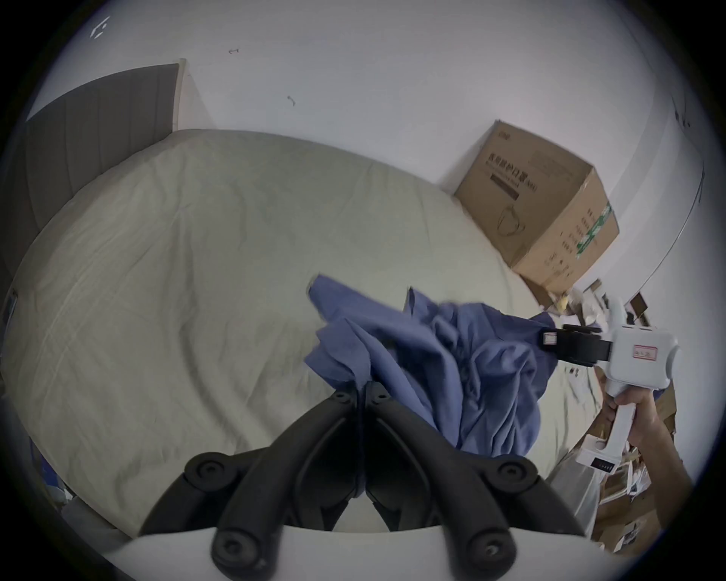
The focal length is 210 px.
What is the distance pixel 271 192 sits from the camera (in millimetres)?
404

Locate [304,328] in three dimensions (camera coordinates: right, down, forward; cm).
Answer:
(-6.9, 4.3, 24.6)

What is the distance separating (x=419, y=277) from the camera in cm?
39.3

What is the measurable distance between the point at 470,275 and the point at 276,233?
0.441 metres

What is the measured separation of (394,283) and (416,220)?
0.291 metres

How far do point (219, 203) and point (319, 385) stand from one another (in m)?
0.369

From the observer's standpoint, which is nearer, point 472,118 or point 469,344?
point 469,344

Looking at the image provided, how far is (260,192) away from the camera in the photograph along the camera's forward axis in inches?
15.37

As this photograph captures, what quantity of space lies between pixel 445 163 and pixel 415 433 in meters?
1.192

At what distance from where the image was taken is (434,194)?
845mm

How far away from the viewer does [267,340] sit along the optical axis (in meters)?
0.218

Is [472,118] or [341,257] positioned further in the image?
[472,118]

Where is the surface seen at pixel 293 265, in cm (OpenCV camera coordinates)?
(-10.0, -3.8, 30.0)

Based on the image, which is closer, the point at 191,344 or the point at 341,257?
the point at 191,344

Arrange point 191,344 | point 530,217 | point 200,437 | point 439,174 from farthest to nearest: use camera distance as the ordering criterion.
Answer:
1. point 439,174
2. point 530,217
3. point 191,344
4. point 200,437

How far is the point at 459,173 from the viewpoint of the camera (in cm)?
97.5

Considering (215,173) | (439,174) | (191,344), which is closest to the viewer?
(191,344)

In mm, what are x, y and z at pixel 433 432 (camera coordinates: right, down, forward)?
(26, 51, 65)

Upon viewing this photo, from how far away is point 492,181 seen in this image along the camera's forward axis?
786mm

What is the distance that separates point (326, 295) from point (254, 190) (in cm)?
31.0

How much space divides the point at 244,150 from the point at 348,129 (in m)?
0.490

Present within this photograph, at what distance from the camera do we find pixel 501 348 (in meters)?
0.238

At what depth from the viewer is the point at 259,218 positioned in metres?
0.337
